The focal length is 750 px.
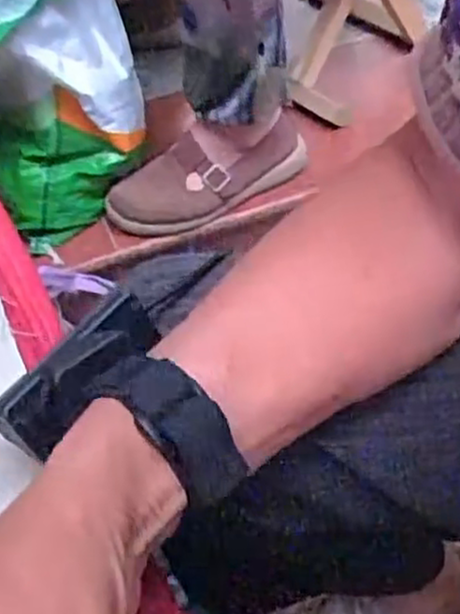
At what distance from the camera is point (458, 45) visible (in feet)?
0.855

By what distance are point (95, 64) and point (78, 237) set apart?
190 mm

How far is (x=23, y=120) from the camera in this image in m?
0.781

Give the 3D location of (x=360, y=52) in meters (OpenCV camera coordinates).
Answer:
(0.178, -0.346, 1.037)

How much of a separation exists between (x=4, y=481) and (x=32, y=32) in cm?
52.8

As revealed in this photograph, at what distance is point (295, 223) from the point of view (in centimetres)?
31.1

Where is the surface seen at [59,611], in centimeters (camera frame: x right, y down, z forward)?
(-4.5, 8.0, 19.2)

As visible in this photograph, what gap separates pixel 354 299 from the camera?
0.981 feet

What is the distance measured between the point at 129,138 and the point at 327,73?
0.333m

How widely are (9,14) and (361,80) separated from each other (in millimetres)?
490

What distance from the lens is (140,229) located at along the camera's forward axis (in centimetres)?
85.1

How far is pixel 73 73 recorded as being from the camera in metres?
0.755

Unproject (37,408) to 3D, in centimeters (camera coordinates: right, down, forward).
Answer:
(-6.9, 3.7, 26.7)

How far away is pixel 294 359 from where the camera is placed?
0.271 m

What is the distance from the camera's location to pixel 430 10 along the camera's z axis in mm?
1117

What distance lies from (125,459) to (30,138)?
636 mm

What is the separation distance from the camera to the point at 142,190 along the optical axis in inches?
33.81
